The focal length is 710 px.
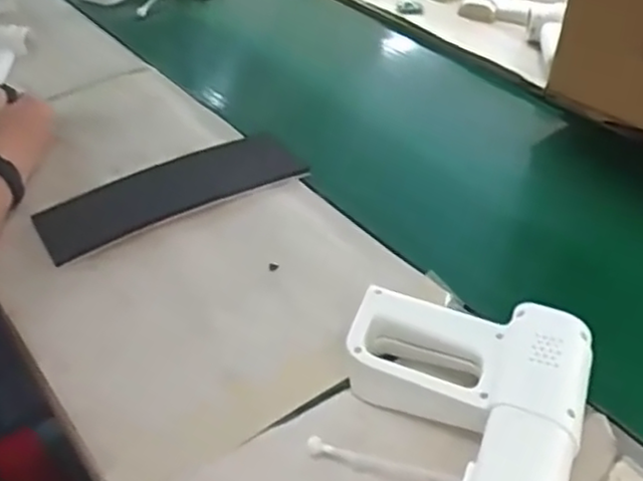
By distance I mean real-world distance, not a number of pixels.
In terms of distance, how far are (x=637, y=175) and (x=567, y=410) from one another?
1.801ft

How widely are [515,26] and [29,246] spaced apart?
86.7cm

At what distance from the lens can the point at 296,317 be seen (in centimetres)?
65.1

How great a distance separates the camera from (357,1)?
1310 mm

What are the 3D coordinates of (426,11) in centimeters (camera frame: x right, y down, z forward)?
(18.4, -40.1, 126.6)

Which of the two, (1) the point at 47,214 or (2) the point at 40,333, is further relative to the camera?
(1) the point at 47,214

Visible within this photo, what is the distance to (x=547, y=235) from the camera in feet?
3.475

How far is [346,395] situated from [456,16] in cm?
87.8

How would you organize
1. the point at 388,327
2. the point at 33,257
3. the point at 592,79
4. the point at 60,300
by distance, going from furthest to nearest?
1. the point at 592,79
2. the point at 33,257
3. the point at 60,300
4. the point at 388,327

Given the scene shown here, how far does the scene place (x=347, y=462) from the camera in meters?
0.535

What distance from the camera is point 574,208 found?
1.020m

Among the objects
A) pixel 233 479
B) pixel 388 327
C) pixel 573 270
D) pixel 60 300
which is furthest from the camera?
pixel 573 270

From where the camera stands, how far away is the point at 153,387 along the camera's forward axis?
21.55 inches

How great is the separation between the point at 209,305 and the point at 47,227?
25.6 cm

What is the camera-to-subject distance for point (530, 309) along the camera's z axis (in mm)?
563

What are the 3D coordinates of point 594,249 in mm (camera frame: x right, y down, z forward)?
(385, 13, 1007)

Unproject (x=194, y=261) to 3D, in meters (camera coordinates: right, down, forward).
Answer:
(-0.123, 0.021, 0.687)

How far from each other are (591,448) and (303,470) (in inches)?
8.45

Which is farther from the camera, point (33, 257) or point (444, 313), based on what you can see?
point (33, 257)

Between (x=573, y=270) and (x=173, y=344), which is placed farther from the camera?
(x=573, y=270)

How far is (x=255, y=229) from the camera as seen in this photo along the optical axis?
2.457ft

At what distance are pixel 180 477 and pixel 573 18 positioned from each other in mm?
710

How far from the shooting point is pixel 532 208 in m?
1.071
